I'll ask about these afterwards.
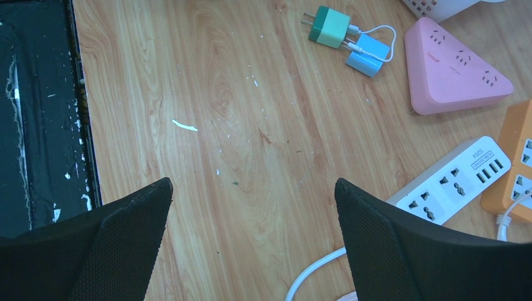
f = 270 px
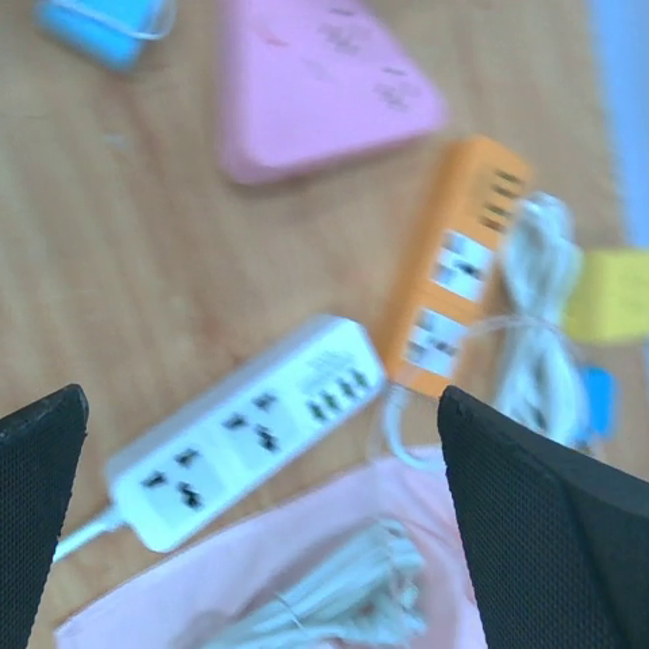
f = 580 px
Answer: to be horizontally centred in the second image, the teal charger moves right.
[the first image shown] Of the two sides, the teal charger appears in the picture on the right.
